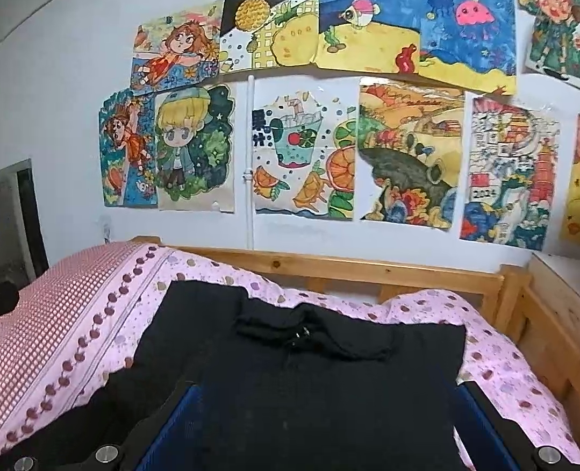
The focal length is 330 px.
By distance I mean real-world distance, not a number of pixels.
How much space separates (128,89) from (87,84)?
0.703 feet

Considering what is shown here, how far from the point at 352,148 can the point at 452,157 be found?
0.799ft

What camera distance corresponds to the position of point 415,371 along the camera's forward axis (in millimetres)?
391

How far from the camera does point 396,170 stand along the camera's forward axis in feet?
2.520

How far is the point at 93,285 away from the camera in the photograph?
52.3 cm

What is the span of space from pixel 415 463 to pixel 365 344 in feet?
0.677

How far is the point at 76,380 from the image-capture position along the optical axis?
38.6cm

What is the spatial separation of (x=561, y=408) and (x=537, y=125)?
66.3 cm

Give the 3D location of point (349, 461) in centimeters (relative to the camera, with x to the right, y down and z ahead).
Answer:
(5.6, 22.4, 27.4)

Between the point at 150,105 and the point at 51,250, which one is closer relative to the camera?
the point at 150,105

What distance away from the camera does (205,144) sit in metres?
0.866

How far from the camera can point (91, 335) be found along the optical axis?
456mm

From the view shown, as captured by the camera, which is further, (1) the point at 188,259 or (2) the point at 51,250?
(2) the point at 51,250

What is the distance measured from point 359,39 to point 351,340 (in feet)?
2.219

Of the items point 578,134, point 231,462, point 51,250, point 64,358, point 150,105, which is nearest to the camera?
point 231,462

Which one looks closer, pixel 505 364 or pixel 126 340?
pixel 505 364

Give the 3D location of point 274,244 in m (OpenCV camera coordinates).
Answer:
(-0.042, 0.023, 0.901)

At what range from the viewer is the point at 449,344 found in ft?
1.367

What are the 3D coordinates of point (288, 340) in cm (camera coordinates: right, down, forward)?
(-0.3, 15.0, 46.2)

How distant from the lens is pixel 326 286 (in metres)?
0.845

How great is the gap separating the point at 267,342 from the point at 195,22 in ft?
2.806

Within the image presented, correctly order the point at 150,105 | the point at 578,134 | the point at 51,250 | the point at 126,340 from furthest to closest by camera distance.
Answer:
the point at 51,250, the point at 150,105, the point at 578,134, the point at 126,340

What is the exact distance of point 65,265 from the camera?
562 mm
